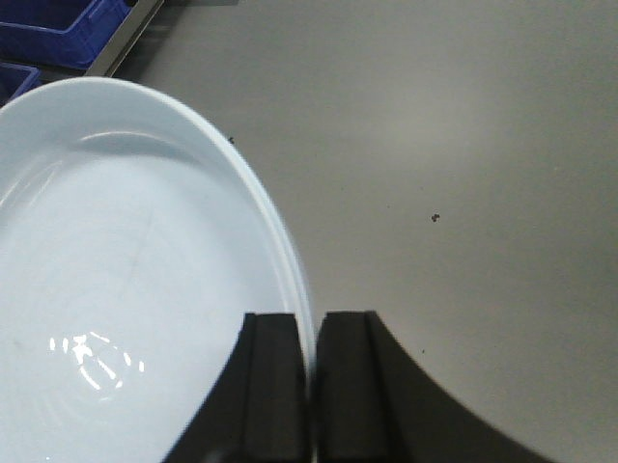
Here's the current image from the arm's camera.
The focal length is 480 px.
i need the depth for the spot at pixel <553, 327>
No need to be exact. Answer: 1.1 m
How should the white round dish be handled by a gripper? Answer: It should be grasped gently by its rim and kept level while it is lifted.
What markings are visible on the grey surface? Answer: The grey surface bears a few small dark specks.
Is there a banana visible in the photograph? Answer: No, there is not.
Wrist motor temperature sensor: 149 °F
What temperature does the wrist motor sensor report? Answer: 149 °F
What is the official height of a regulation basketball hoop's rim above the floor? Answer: 10 feet (3.05 metres)
